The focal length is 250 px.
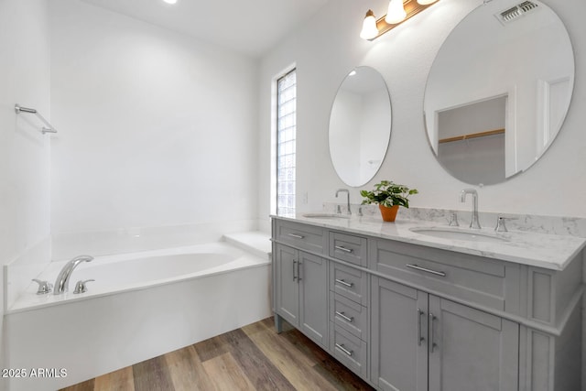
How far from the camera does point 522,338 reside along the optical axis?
79 centimetres

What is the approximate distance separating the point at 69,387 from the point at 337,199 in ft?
7.03

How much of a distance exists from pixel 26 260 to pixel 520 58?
3013 millimetres

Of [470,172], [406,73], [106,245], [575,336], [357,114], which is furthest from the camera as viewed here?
[106,245]

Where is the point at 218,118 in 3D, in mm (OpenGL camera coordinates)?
(-903, 931, -3072)

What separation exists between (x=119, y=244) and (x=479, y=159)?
3017 millimetres

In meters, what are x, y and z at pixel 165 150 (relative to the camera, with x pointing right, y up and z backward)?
(-1.38, 0.48, -2.74)

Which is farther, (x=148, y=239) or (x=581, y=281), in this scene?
(x=148, y=239)

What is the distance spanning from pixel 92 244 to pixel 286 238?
1.89 metres

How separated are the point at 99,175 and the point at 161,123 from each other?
784 mm

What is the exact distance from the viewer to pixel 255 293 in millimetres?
2199

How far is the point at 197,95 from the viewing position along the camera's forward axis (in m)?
2.92

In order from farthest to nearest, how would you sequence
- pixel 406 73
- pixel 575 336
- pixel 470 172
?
pixel 406 73
pixel 470 172
pixel 575 336

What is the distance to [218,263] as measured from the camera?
2676 mm

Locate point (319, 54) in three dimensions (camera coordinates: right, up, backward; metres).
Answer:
(0.25, 1.33, -2.39)

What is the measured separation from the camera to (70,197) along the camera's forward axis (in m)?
2.27

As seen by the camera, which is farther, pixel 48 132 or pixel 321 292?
pixel 48 132

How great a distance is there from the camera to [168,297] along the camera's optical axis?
5.98ft

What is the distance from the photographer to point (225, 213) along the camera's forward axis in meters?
3.16

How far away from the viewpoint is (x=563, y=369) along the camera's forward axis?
84 cm

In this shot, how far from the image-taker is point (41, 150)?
1963 mm

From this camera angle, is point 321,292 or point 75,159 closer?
point 321,292

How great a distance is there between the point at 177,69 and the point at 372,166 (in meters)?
2.36
